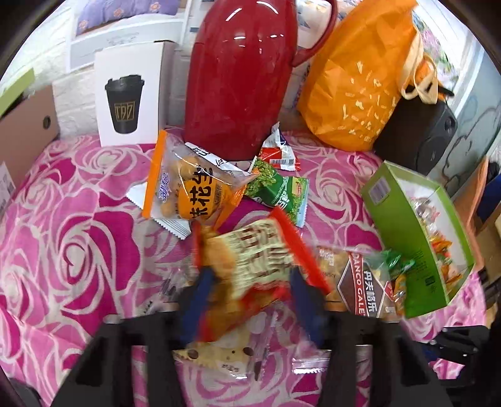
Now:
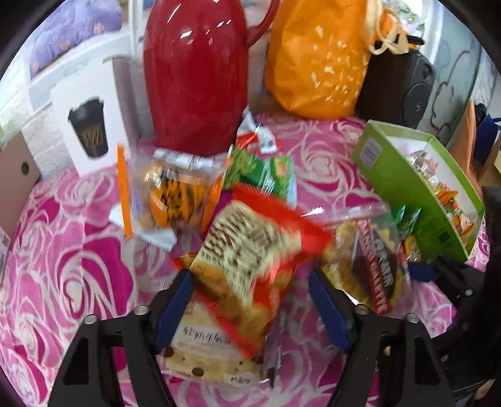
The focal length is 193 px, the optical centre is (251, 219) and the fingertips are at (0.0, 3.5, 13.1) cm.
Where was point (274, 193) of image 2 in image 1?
[286, 209]
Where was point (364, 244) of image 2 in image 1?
[355, 271]
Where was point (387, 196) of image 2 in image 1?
[386, 234]
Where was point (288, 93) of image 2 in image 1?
[317, 118]
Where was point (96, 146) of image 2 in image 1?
[126, 122]
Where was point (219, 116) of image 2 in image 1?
[249, 124]
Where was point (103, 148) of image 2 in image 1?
[132, 125]
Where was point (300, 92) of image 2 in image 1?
[328, 120]
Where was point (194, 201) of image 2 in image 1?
[220, 201]
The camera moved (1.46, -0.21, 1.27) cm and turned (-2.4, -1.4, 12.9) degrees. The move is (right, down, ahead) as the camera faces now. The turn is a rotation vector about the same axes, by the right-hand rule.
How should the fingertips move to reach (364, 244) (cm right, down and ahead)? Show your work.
Match in image 1: (355, 271)
Lens distortion: too large to triangulate
Depth ≈ 13.3 cm
Right of the camera ≈ 8.9 cm
Down from the camera ≈ 1.9 cm
Offset = (right, down, depth) - fingertips = (8.9, 1.9, 13.3) - (0.0, 3.5, 13.1) = (8.9, -1.6, 0.2) cm
Between the fingers? no
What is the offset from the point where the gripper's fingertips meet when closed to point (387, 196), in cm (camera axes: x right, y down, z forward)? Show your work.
Match in image 1: (386, 234)
Lens distortion: too large to triangulate
Depth ≈ 20.0 cm
Right of the camera ≈ 17.3 cm
Down from the camera ≈ -3.0 cm
Offset = (right, down, depth) - fingertips = (17.3, -3.0, 20.0) - (0.0, 3.5, 13.1) = (17.3, -6.5, 6.9) cm
Between the fingers? no
